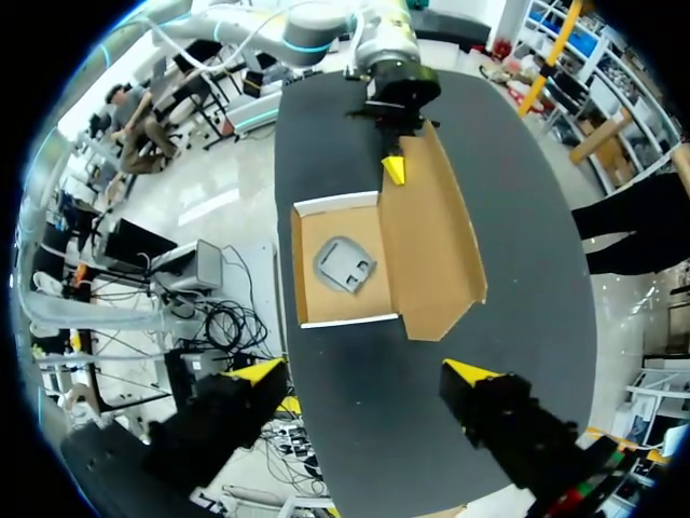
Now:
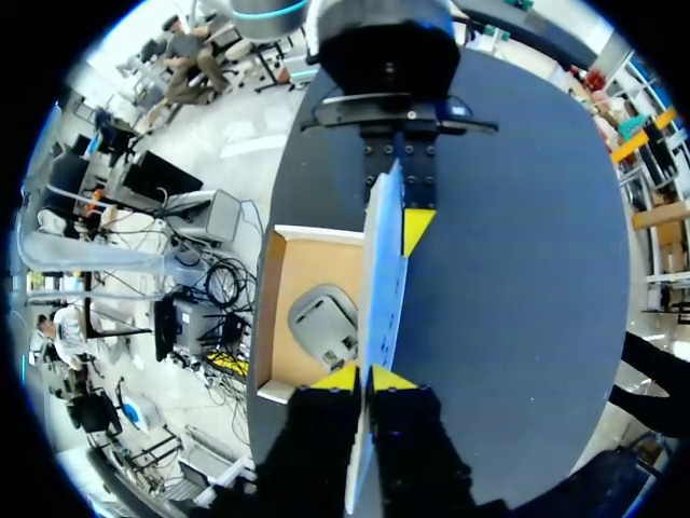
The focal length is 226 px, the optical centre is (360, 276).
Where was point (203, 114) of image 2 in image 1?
[158, 182]
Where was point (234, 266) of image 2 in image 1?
[229, 307]
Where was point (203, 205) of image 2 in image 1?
[188, 257]
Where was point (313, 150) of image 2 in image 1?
[296, 164]
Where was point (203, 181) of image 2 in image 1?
[176, 242]
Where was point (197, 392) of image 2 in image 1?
hidden
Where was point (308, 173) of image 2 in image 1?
[299, 178]
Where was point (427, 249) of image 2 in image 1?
hidden
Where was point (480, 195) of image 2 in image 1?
hidden
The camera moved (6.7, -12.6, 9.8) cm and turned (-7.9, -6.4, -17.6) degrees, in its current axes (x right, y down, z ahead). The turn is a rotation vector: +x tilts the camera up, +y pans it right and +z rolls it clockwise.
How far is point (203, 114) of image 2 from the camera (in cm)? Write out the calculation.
Same point in image 1: (158, 182)
Lens distortion: too large to triangulate
Depth ≈ 134.7 cm
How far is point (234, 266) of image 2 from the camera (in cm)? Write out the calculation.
Same point in image 1: (229, 307)
Lens distortion: too large to triangulate
Depth ≈ 98.1 cm
